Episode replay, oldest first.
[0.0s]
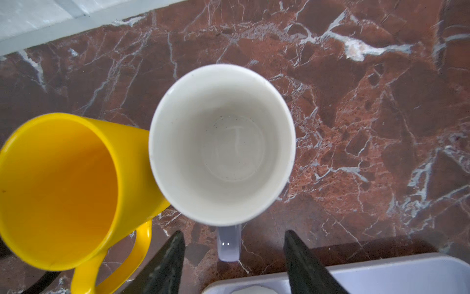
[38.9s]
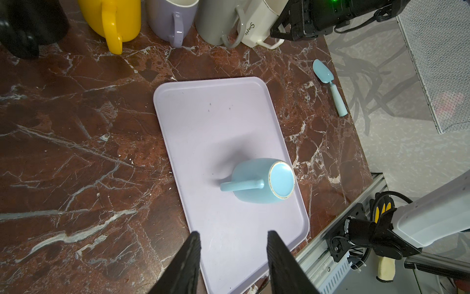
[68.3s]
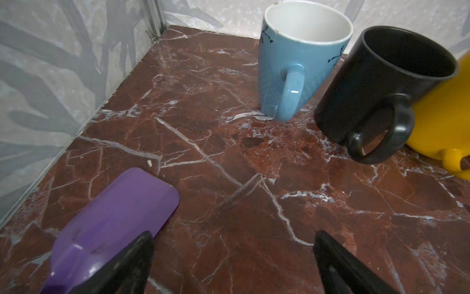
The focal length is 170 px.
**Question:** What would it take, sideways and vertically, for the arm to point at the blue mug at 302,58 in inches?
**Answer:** right 2 inches, up 3 inches

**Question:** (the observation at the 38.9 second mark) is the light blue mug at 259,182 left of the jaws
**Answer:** nope

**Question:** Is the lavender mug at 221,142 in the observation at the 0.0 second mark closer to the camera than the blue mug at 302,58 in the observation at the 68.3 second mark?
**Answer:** nope

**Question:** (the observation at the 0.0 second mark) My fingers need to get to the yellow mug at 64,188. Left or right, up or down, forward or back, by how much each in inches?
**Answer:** left 5 inches, up 0 inches, forward 1 inch

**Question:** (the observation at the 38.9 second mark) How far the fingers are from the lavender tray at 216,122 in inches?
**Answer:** 11 inches

